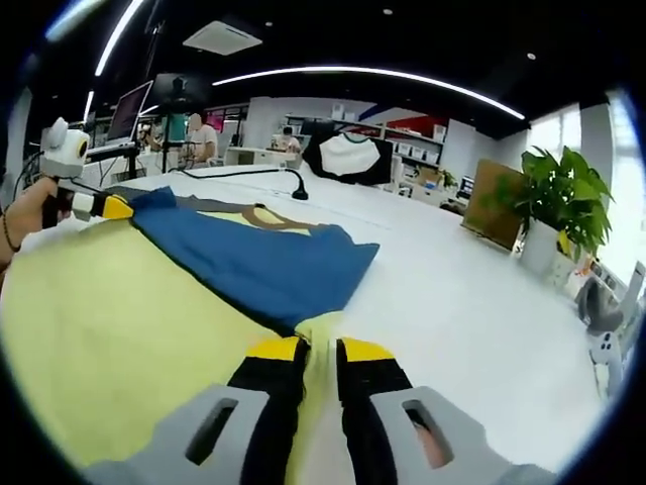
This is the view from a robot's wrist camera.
When point (407, 165) and the white bench at (474, 323) are compared by distance to the camera, the closer is the white bench at (474, 323).
The picture puts point (348, 317) at a depth of 153 millimetres.
Point (356, 307) appears at a camera distance of 166 millimetres.
A straight line from the white bench at (474, 323) to point (356, 307) would be 126 millimetres long.
Between point (496, 178) and point (310, 128), the one that lies farther from the camera is point (310, 128).
Looking through the camera, point (287, 182) is about 652 millimetres away.
Point (405, 353) appears at a camera distance of 125 millimetres.
Between point (310, 128) and point (407, 165), the distance is 2307 millimetres.
